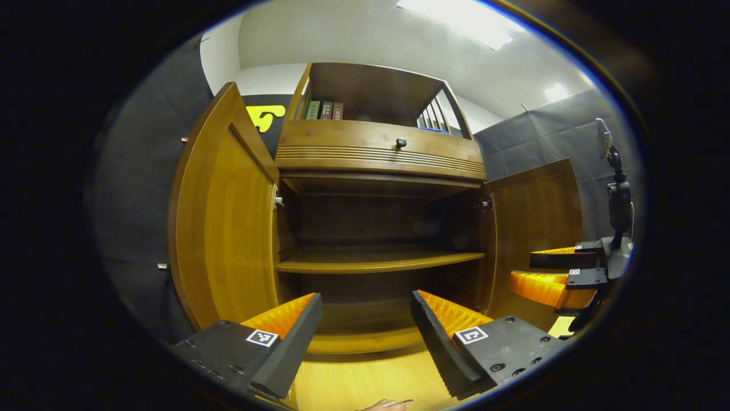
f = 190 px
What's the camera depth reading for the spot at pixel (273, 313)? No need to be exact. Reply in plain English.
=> Relative to the camera, the spot at pixel (273, 313) sits at a depth of 95 millimetres.
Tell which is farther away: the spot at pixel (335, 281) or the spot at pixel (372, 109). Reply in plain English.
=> Between the spot at pixel (372, 109) and the spot at pixel (335, 281), the one that lies farther from the camera is the spot at pixel (372, 109).
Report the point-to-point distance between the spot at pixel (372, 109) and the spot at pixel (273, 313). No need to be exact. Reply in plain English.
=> The spot at pixel (372, 109) and the spot at pixel (273, 313) are 1023 millimetres apart.
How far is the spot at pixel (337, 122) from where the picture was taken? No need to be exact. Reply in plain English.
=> The distance from the camera to the spot at pixel (337, 122) comes out to 415 millimetres.
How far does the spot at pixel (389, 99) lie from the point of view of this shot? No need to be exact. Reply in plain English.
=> The distance between the lens and the spot at pixel (389, 99) is 763 millimetres.
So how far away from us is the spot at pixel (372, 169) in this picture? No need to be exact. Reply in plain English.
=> From the viewpoint of this photo, the spot at pixel (372, 169) is 399 millimetres away.
